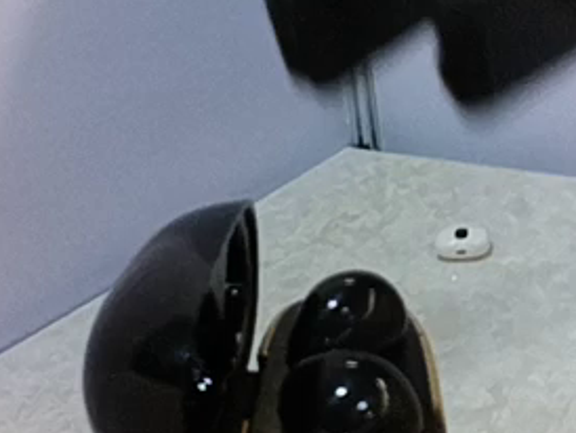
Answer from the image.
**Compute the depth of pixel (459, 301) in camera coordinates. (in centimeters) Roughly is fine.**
Approx. 62 cm

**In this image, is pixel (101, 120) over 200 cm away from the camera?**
No

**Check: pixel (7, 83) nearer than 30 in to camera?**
Yes

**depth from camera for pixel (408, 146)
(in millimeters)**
Approx. 1018 mm

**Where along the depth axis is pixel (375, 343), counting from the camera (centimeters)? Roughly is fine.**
Approx. 9 cm

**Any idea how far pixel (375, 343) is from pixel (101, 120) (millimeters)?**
Approx. 671 mm

